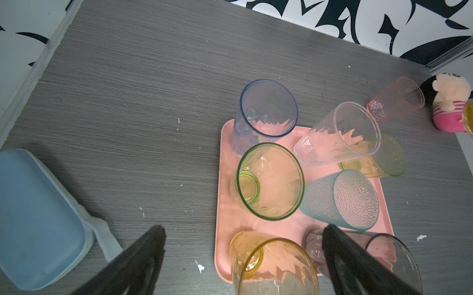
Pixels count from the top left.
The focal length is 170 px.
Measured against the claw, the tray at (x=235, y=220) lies left.
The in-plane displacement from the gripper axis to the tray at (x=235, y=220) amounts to 1.0 centimeters to the left and 16.5 centimeters down.
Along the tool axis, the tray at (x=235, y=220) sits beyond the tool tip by 14.4 centimeters.
